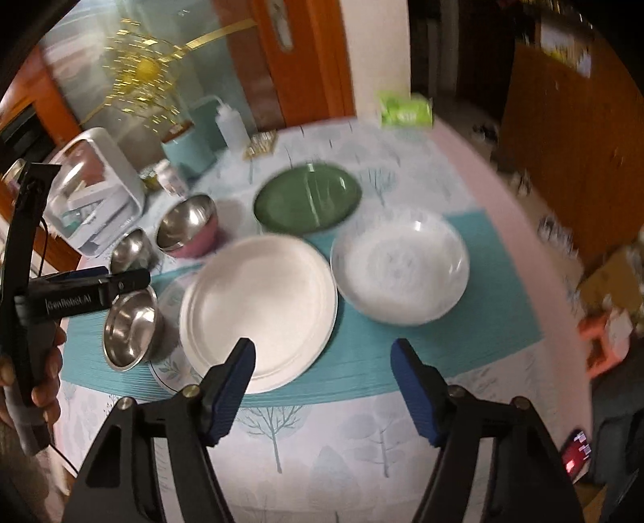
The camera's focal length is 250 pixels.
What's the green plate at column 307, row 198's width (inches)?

7.0 in.

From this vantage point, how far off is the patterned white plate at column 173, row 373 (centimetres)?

28.9 cm.

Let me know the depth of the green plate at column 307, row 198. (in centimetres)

40.2 cm.

